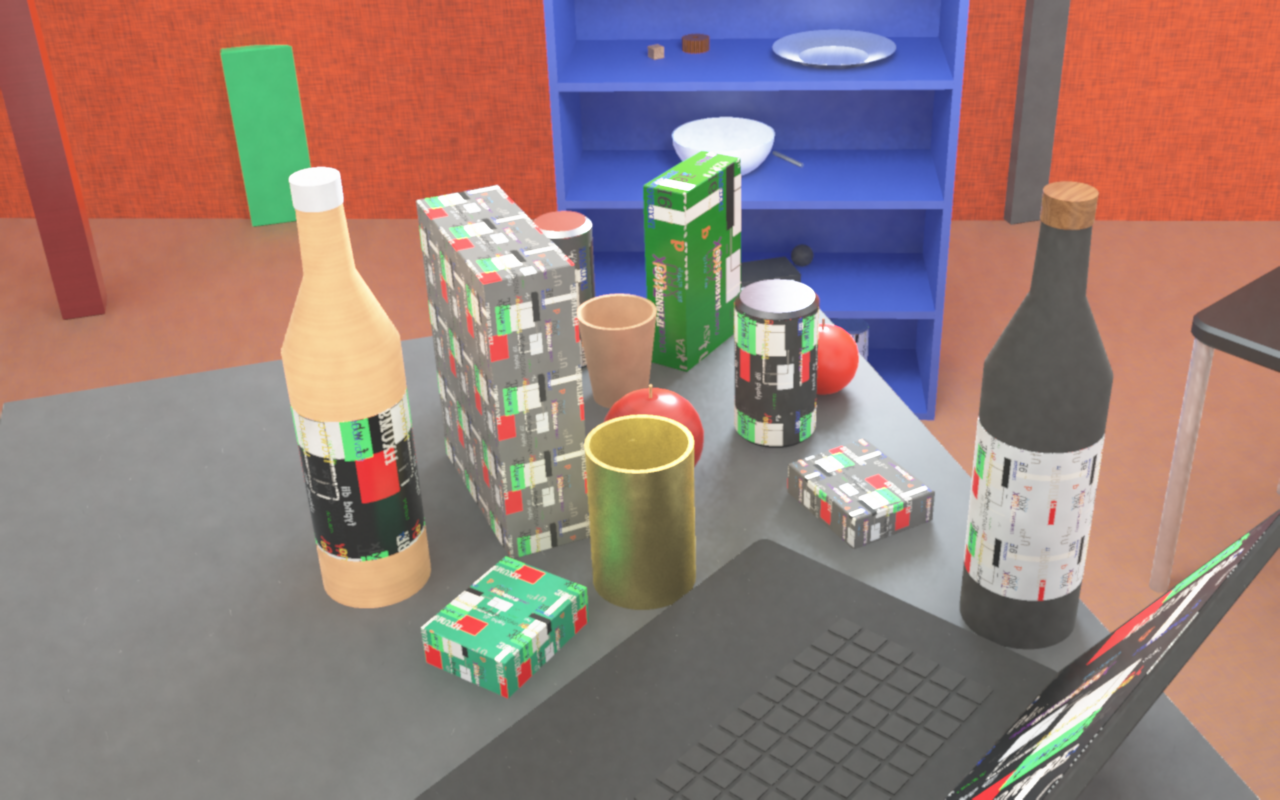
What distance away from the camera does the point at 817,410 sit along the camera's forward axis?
118.3cm

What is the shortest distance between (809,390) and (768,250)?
65.64 inches

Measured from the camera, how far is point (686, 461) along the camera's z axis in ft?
3.025

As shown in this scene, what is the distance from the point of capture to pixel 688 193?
1168mm

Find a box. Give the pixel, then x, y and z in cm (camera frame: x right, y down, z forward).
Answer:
(505, 626), at (-8.6, 14.5, 90.4)

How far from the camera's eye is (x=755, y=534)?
1.033 meters

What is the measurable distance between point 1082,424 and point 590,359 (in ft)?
1.521

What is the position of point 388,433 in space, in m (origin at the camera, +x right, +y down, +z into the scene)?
(-0.164, 0.022, 0.917)

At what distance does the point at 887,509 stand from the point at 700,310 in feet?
0.995

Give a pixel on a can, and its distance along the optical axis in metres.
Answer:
(776,362), 1.090 metres

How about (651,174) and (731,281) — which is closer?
(731,281)

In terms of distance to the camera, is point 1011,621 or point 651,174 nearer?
point 1011,621

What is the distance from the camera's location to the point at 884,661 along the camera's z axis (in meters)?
0.889

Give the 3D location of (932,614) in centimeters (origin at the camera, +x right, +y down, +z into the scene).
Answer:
(19.3, 14.1, 92.9)

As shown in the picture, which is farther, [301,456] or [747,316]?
[747,316]

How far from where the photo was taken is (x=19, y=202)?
3618 mm

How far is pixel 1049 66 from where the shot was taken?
3.206 metres

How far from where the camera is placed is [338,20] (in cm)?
330.6

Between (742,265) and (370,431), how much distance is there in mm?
1794
